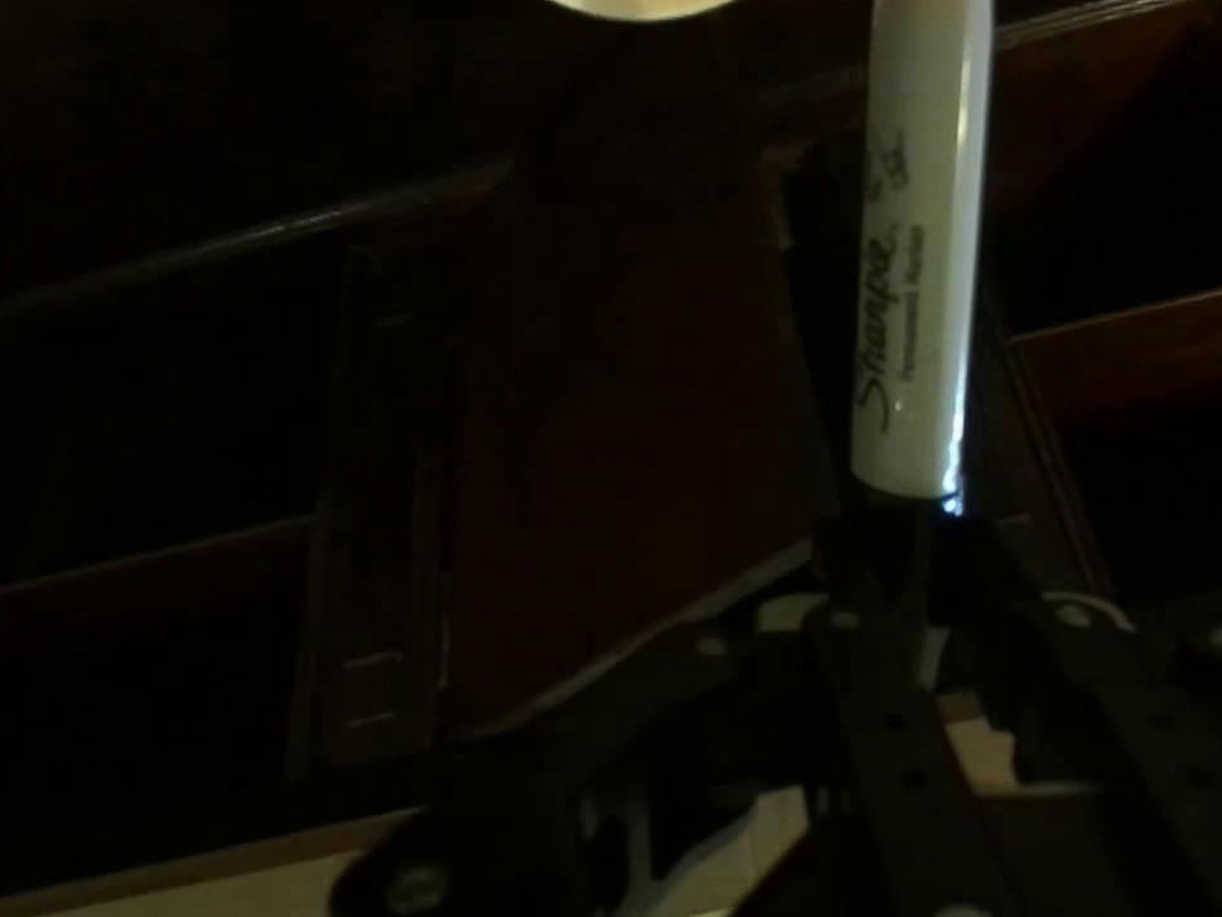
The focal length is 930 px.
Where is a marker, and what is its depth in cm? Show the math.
Pixel: (923, 254)
Edge pixels: (861, 244), (978, 251)
Span in the image = sqrt((978 - 861)**2 + (251 - 244)**2) = 117 px
Physical span ~ 1.8 cm
Depth = focal length * physical span / span in the image = 930 * 1.8 / 117 = 14.3 cm
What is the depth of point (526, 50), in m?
0.343
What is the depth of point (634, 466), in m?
0.268
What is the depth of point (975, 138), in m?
0.136
